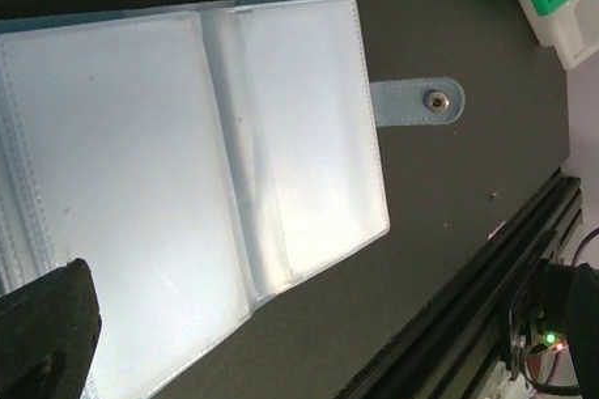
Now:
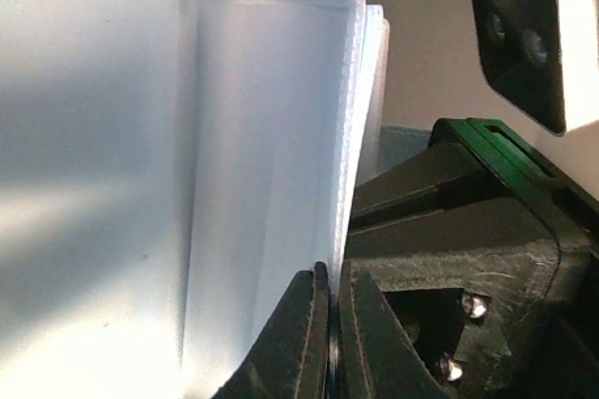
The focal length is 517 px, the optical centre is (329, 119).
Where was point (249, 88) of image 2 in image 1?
[281, 69]
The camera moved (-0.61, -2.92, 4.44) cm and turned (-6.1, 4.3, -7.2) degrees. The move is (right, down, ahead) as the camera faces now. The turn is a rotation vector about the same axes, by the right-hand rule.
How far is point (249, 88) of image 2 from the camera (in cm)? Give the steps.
In image 1: (281, 69)
Lens distortion: small
With the camera's turn undone = (281, 69) rotated by (6.1, -4.3, 7.2) degrees = (251, 4)
Shift in y = 4 - 88 = -84 px
Pixels from centre = 4 - 119 = -115 px
Depth = (focal length × move down - pixels from centre × move ahead) / shift = (517 × (-2.92) - (-115) × 4.44) / (-84) = (-1509.64 - (-510.6)) / (-84) = -999.04 / (-84) = 11.9 cm
